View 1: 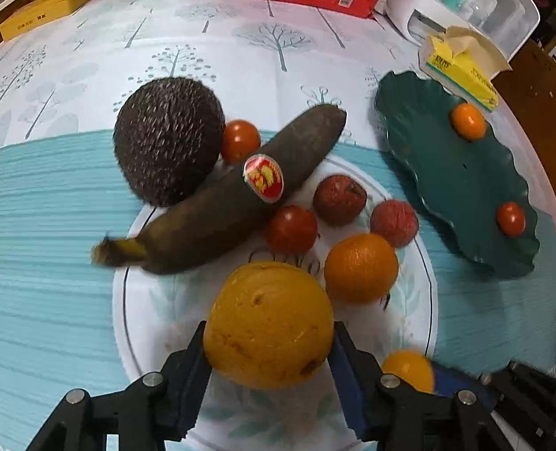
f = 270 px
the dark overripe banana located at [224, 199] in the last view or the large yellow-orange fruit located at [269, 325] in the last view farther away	the dark overripe banana
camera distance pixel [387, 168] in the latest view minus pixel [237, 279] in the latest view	10.3 cm
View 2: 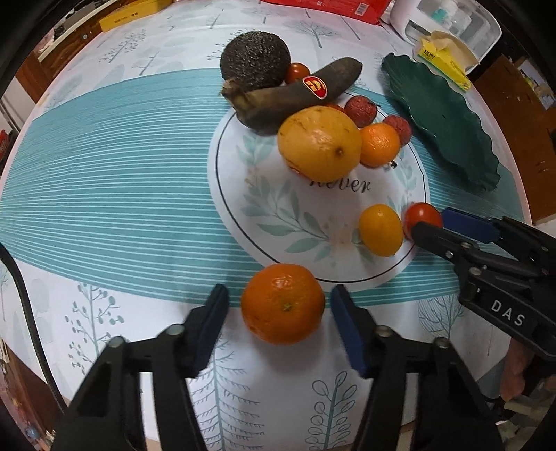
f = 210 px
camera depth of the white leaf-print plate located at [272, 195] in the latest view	14.6 cm
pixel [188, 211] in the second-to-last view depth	10.8 cm
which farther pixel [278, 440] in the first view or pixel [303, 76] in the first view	pixel [303, 76] in the first view
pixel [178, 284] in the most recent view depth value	12.5 cm
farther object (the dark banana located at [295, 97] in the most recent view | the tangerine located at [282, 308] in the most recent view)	the dark banana
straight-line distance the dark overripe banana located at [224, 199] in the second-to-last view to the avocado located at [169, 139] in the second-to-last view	3.7 cm
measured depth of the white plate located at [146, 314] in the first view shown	12.0 cm
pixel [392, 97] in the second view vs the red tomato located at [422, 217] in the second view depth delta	6.1 cm
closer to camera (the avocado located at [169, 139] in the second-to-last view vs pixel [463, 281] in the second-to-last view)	the avocado located at [169, 139] in the second-to-last view
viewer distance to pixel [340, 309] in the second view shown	10.0 cm
